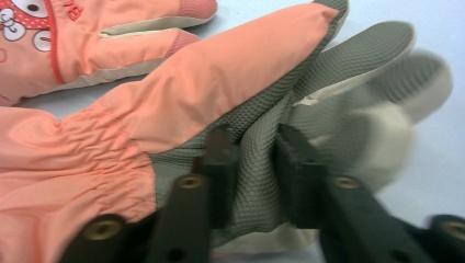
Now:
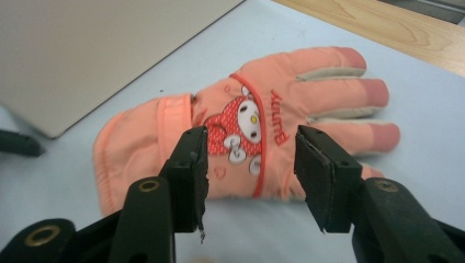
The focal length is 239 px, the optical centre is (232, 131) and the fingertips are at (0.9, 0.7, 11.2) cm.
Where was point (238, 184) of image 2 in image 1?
[28, 64]
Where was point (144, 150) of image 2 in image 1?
out of view
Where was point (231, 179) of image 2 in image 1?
[16, 58]
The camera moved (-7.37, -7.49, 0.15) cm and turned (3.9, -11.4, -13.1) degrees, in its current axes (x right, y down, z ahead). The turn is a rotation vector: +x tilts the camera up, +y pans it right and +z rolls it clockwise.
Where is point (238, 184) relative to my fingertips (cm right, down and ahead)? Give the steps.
In image 1: (28, 64)
Lens distortion: small
Without the rotation = (28, 64) rotated by (-3.9, 11.4, 13.1) degrees = (117, 55)
Disparity in y = 55 - 184 = -129 px
Pixels from centre = 55 - 131 = -76 px
Depth = (focal length · move down - pixels from centre · move ahead) / disparity = (239 · (-7.49) - (-76) · 0.15) / (-129) = (-1790.11 - (-11.4)) / (-129) = -1778.71 / (-129) = 13.8 cm
Right of the camera = (x - centre x) · depth / focal length = (238 - 232) · 13.8 / 239 = 0.3 cm
Down from the camera = (y - centre y) · depth / focal length = (184 - 131) · 13.8 / 239 = 3.1 cm
From the fingertips = (right, down, depth) - fingertips = (0.3, 3.1, 13.8) - (0.9, 0.7, 11.2) = (-0.6, 2.4, 2.6) cm
Between the fingers? no
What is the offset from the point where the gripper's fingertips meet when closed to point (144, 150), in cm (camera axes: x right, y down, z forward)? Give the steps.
In image 1: out of view, so can't triangulate
Depth ≈ 15.5 cm
Right of the camera = (x - centre x) · depth / focal length = (144 - 232) · 15.5 / 239 = -5.7 cm
Down from the camera = (y - centre y) · depth / focal length = (150 - 131) · 15.5 / 239 = 1.2 cm
From the fingertips = (right, down, depth) - fingertips = (-5.7, 1.2, 15.5) - (0.9, 0.7, 11.2) = (-6.6, 0.5, 4.3) cm
Between the fingers? no
